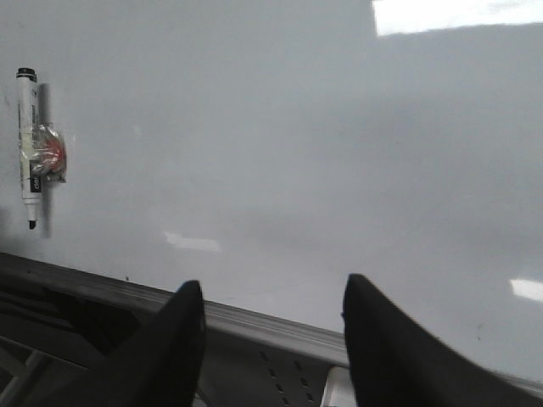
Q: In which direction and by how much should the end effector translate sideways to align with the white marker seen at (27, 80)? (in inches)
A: 8.6 inches left
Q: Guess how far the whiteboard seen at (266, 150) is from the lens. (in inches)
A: Approx. 12.0 inches
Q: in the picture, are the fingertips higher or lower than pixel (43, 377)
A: Higher
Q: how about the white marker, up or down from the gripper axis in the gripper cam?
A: Up
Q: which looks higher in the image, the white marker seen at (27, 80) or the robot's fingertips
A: The white marker seen at (27, 80)
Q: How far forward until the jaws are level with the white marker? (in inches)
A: Approx. 11.6 inches
